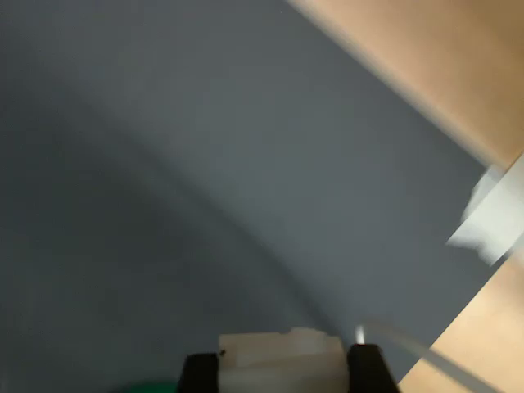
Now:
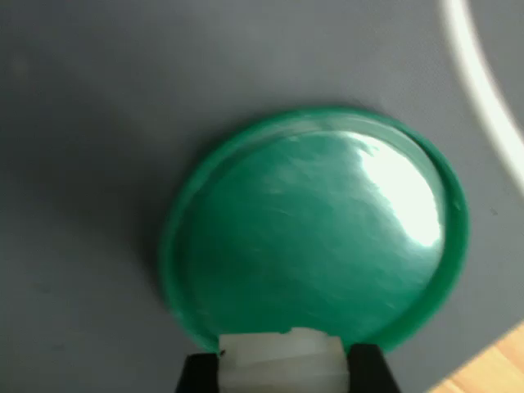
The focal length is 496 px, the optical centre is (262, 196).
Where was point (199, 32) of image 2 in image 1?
[105, 349]
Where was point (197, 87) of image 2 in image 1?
[105, 375]
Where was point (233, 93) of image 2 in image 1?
[125, 376]
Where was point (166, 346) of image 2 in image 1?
out of view
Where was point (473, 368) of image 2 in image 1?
out of view
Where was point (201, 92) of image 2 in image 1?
[108, 378]
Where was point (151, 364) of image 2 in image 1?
out of view
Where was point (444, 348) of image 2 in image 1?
out of view
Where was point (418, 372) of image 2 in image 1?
out of view
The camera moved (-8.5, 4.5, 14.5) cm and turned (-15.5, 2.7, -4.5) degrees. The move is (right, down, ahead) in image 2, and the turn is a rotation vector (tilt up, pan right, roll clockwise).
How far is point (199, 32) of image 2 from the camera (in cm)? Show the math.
Match in image 1: (105, 349)
Lens distortion: small
Without the rotation = (105, 349) rotated by (15.5, -2.7, 4.5) degrees = (80, 198)
Disparity in y = 198 − 32 = 166 px
Pixels from centre = 198 − 196 = 2 px
Depth = (focal length × move down − pixels from centre × move ahead) / disparity = (496 × 4.5 − 2 × 14.5) / 166 = (2232 − 29) / 166 = 2203 / 166 = 13.3 cm
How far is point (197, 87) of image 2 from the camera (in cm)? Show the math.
Match in image 1: (105, 375)
Lens distortion: small
Without the rotation = (105, 375) rotated by (15.5, -2.7, 4.5) degrees = (80, 222)
Disparity in y = 222 − 87 = 135 px
Pixels from centre = 222 − 196 = 26 px
Depth = (focal length × move down − pixels from centre × move ahead) / disparity = (496 × 4.5 − 26 × 14.5) / 135 = (2232 − 377) / 135 = 1855 / 135 = 13.7 cm
